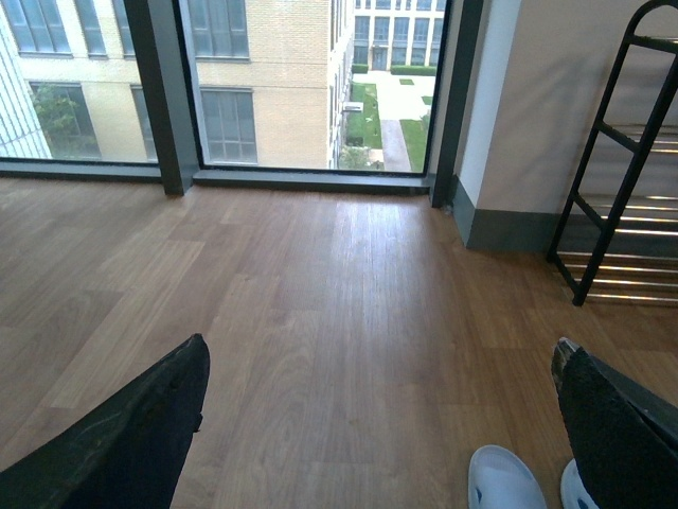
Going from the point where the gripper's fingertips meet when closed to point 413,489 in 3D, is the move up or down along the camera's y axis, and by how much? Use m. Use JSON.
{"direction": "down", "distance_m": 0.290}

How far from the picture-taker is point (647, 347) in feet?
2.593

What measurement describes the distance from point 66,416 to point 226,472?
28.7 centimetres

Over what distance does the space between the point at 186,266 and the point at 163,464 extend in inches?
38.70

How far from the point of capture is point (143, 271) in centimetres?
99.0

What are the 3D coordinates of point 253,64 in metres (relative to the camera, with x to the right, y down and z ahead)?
(-0.280, -0.647, 1.391)

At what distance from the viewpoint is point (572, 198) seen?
987 mm

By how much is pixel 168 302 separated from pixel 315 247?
0.376 m

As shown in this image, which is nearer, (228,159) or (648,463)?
(648,463)

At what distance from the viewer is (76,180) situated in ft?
4.756

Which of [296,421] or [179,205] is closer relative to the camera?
[296,421]

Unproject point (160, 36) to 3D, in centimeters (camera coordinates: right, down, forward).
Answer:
(-50.0, -62.8, 117.9)

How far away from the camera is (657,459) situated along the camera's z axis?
0.070m

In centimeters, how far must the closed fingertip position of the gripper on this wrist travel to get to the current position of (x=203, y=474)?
58.9

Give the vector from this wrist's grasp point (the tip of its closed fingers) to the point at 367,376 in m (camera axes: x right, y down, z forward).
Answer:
(0.040, 0.179, 0.624)

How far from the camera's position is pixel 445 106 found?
1199 mm

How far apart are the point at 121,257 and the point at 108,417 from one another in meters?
1.094

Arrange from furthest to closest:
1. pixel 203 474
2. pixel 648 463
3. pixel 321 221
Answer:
pixel 321 221, pixel 203 474, pixel 648 463

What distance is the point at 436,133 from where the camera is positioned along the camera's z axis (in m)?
1.325

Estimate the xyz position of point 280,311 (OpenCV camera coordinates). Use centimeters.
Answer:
(-11.9, 10.5, 86.8)

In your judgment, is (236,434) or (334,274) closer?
(236,434)

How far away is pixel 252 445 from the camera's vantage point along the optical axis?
2.032ft

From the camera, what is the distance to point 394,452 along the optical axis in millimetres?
614

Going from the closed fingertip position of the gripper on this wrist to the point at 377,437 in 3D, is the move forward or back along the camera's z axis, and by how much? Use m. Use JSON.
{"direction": "forward", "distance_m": 0.531}

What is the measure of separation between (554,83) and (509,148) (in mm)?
159

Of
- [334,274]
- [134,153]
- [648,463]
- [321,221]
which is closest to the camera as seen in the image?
[648,463]

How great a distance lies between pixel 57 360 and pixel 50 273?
32.2 centimetres
